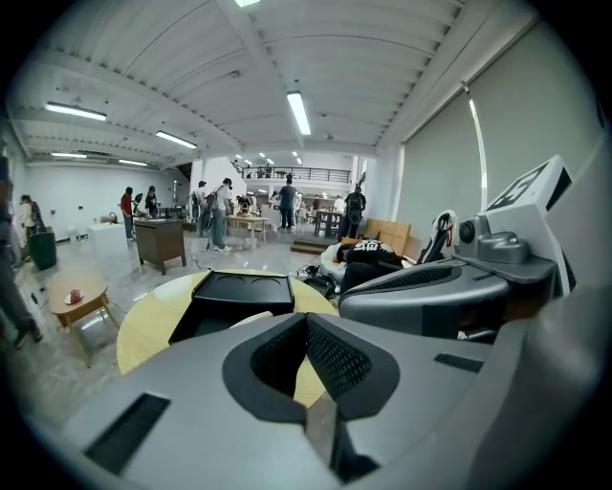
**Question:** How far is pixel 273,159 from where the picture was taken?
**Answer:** 473.4 centimeters

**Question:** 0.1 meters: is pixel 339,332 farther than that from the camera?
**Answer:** nope

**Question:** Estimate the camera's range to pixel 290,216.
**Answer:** 478.2 centimeters

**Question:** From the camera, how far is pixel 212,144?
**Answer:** 334.4 centimeters

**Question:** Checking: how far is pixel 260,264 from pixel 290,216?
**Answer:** 260.5 centimeters

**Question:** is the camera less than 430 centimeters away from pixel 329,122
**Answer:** yep

